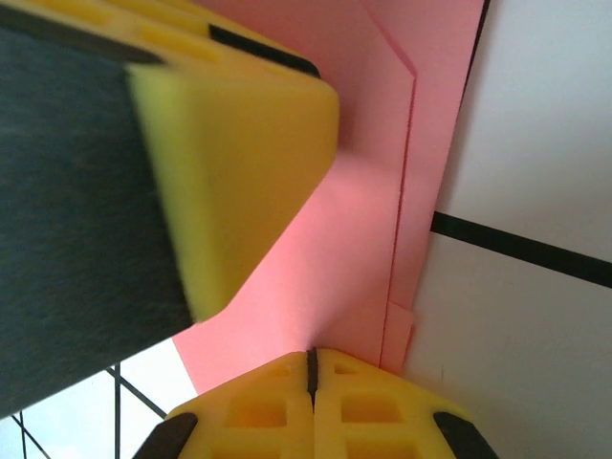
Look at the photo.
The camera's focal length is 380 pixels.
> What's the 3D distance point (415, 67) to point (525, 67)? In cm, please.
1.7 cm
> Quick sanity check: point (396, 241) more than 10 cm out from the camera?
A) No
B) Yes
A
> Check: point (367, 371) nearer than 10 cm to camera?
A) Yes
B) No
A
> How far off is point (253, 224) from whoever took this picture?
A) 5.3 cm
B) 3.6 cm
A
